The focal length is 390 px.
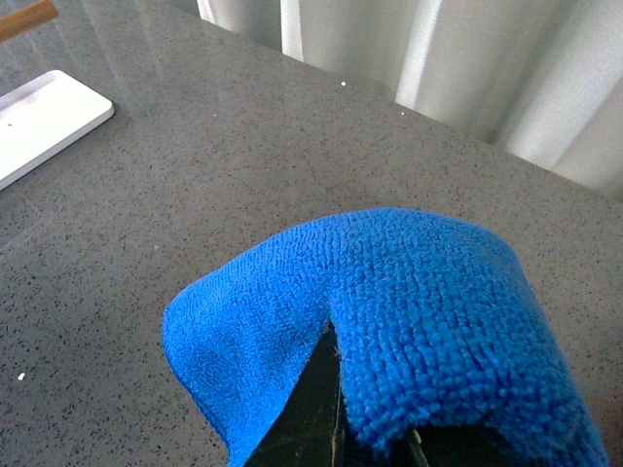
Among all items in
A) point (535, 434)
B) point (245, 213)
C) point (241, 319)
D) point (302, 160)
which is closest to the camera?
point (535, 434)

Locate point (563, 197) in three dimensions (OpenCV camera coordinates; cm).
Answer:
(24.5, -4.0, 37.5)

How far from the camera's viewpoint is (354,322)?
7.4cm

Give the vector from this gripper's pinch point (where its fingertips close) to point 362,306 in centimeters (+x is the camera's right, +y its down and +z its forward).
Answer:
(0.2, -0.9, -2.4)

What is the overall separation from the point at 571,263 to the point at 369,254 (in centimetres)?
32.6

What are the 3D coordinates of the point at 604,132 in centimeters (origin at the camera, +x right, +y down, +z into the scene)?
(26.4, -9.5, 34.5)

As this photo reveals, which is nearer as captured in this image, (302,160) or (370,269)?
(370,269)

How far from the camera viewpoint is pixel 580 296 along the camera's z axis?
12.47 inches

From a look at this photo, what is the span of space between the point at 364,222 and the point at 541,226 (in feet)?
1.060

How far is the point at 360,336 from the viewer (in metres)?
0.071

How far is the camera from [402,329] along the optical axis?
2.74 inches

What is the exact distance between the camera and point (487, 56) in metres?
0.385

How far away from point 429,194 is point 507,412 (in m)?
0.331

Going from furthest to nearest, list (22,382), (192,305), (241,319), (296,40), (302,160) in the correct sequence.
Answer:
(296,40) > (302,160) > (22,382) > (192,305) > (241,319)

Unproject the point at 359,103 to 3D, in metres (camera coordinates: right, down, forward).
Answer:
(0.055, -0.156, 0.448)

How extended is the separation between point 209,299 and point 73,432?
0.208m

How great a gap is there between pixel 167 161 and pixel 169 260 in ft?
0.391

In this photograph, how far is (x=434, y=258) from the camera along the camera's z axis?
0.269ft

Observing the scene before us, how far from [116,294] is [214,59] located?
12.91 inches

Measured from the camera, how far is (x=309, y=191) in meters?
0.373

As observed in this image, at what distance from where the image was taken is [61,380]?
27.5cm

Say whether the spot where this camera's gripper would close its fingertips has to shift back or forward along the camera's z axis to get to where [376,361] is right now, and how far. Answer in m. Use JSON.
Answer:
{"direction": "back", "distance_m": 0.034}

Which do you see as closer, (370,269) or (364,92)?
(370,269)

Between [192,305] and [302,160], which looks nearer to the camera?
[192,305]

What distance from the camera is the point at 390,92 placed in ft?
1.546

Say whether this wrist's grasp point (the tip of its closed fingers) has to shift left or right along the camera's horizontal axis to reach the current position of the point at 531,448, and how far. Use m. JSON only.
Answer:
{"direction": "right", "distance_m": 0.028}

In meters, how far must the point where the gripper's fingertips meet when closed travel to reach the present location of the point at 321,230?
0.026
